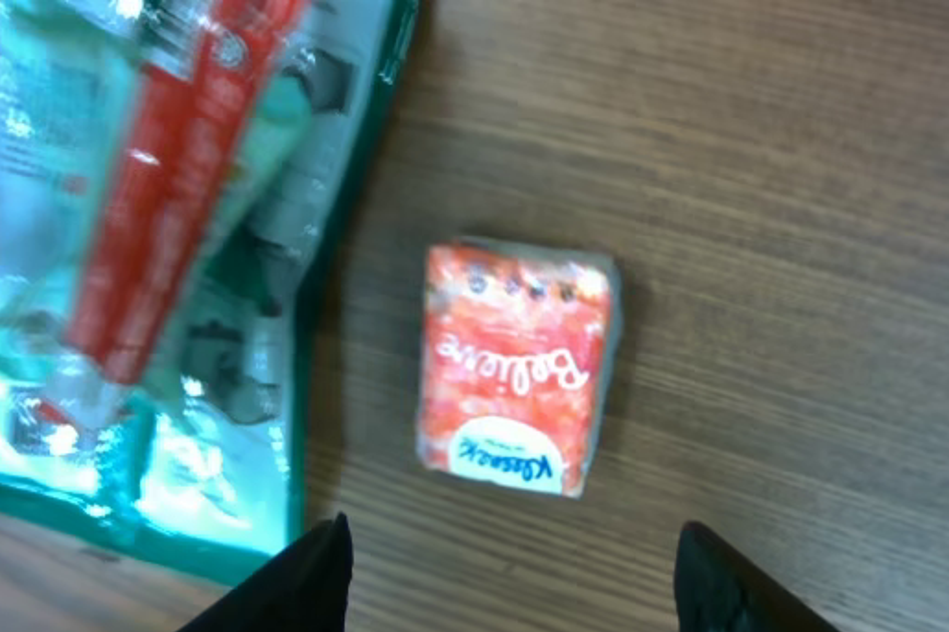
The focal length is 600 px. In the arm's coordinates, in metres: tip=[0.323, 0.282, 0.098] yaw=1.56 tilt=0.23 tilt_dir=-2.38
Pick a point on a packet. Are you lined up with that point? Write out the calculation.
Packet: at (524, 301)
Spot straight below the gripper: (559, 378)
Error right in the picture ≈ -0.010 m
Error up in the picture ≈ 0.023 m
Picture right, in the arm's axes = (cos(yaw), sin(yaw)) = (cos(1.56), sin(1.56)) = (0.011, 1.000)
Picture up, in the arm's axes = (-sin(yaw), cos(yaw)) = (-1.000, 0.011)
Move = error right * picture right + error up * picture up = -0.010 * (0.011, 1.000) + 0.023 * (-1.000, 0.011) = (-0.023, -0.010) m
New position = tip + move = (0.323, 0.282) + (-0.023, -0.010) = (0.300, 0.272) m
Distance to move = sqrt((-0.023)^2 + (-0.010)^2) = 0.025 m
Lined up (within 0.02 m)? 0.025 >= 0.02, so no
